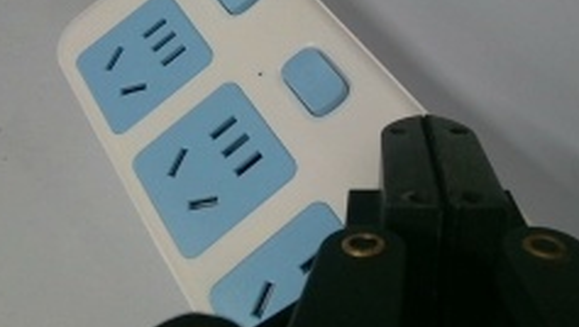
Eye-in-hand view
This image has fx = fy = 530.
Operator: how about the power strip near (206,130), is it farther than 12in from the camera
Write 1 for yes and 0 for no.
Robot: 0
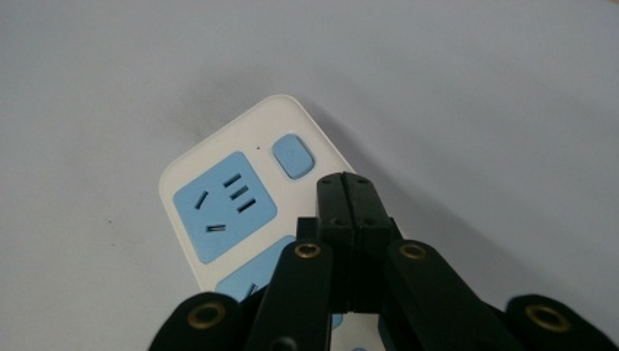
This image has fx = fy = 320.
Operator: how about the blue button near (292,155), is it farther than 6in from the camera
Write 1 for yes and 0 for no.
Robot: 0
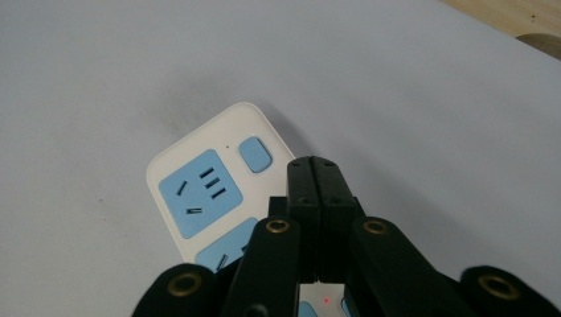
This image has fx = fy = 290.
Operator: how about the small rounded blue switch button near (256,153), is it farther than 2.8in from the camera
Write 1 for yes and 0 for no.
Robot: 1
